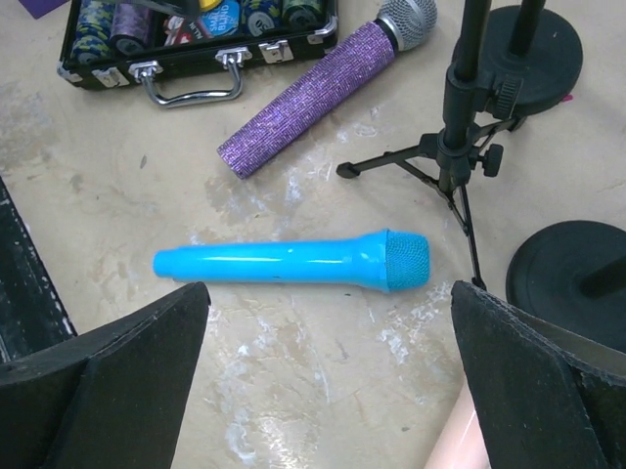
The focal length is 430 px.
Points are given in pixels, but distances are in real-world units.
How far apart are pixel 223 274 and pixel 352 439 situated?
0.167 meters

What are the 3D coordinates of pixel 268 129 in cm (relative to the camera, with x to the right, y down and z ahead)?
(-3.9, -9.3, 37.9)

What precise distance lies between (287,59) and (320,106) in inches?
2.98

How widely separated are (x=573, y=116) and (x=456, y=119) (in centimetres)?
19.2

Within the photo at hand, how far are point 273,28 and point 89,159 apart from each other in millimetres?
237

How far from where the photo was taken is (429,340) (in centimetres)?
32.8

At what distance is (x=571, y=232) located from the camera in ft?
1.047

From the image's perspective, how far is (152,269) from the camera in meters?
0.404

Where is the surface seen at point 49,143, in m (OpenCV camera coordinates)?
(-0.292, -0.101, 0.481)

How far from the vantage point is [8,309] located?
42.2cm

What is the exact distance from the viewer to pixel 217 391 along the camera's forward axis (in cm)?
35.5

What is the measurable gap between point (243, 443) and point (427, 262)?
20.5cm

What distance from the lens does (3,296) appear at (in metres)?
0.428

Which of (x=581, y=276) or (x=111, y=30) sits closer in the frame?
(x=581, y=276)

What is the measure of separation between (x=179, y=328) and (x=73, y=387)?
1.89 inches

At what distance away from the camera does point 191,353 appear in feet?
0.441

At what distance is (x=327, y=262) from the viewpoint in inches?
12.95

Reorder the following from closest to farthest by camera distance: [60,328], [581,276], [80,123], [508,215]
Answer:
[581,276] < [508,215] < [60,328] < [80,123]

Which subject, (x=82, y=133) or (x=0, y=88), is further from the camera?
(x=0, y=88)

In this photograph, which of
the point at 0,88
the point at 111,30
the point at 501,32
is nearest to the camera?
the point at 501,32

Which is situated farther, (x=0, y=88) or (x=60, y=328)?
(x=0, y=88)

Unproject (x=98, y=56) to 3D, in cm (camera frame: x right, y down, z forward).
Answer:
(-22.4, -18.6, 45.2)

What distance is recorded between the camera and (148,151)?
446mm
